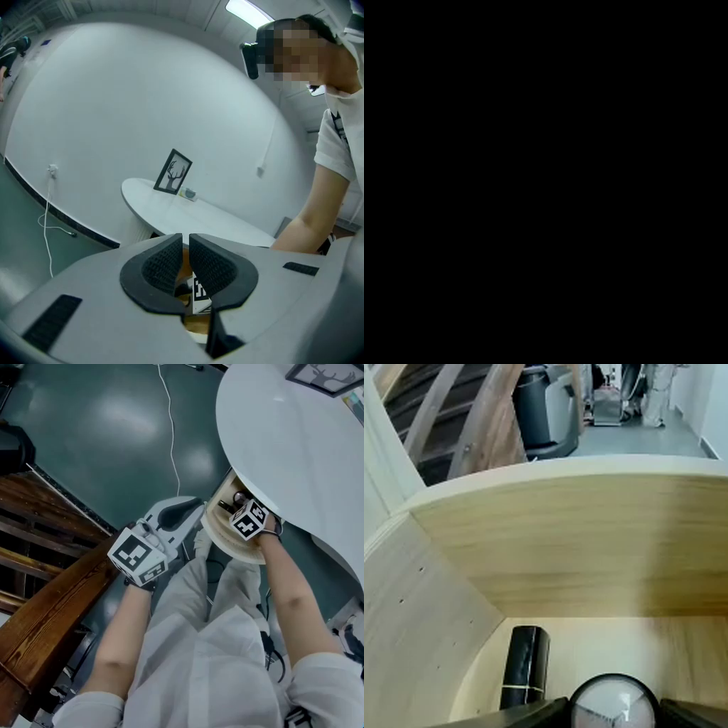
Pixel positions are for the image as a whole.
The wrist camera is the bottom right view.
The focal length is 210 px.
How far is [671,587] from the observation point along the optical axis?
0.311ft

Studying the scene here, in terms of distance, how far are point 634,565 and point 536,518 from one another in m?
0.049

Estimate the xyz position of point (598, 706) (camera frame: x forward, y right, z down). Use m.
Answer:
(0.077, 0.021, 0.077)

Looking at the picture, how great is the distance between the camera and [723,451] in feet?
3.800

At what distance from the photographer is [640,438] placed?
1.800 m

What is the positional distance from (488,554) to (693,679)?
13.4 cm

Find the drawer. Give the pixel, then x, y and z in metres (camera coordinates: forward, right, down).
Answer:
(671, 550), at (0.078, 0.053, -0.001)

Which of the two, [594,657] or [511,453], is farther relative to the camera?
[511,453]

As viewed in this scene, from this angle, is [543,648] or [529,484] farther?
[543,648]

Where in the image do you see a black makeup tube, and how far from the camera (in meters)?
(522, 666), 0.105 meters

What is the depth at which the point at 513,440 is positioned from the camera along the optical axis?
124.3 cm

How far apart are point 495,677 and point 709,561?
0.147 metres

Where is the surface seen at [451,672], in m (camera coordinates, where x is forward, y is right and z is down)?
(0.119, -0.066, 0.076)

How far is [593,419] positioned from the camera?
219.0 cm

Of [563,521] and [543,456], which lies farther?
[543,456]

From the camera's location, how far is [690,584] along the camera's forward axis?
0.293ft

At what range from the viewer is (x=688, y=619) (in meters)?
0.107

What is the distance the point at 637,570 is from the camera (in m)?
0.093

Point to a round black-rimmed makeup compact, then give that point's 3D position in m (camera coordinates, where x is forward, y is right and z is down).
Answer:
[614, 721], at (0.070, 0.027, 0.083)

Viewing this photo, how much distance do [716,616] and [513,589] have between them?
0.138 metres
